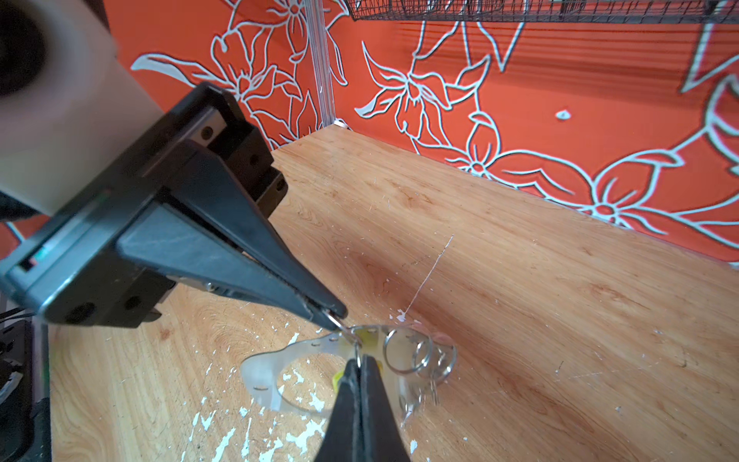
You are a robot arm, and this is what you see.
I need to know: is pixel (643, 69) nearer the camera than pixel (136, 42) is? Yes or no?

Yes.

Find the depth of pixel (665, 105). (Unit: cm) Digits only.

35.9

I'm checking: pixel (60, 278) further than 20 centimetres from the camera? Yes or no?

No.

